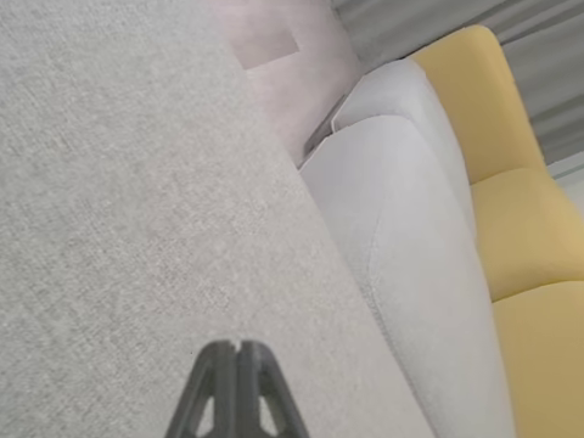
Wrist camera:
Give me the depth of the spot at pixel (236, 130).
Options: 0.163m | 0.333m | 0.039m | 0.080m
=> 0.333m
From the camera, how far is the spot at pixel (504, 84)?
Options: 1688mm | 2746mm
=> 2746mm
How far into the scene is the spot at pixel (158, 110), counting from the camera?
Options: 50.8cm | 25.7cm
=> 25.7cm
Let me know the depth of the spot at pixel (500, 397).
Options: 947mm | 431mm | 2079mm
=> 947mm
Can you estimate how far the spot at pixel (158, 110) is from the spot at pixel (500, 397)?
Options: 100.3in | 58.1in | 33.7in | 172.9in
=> 33.7in
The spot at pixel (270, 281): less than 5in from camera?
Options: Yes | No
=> No
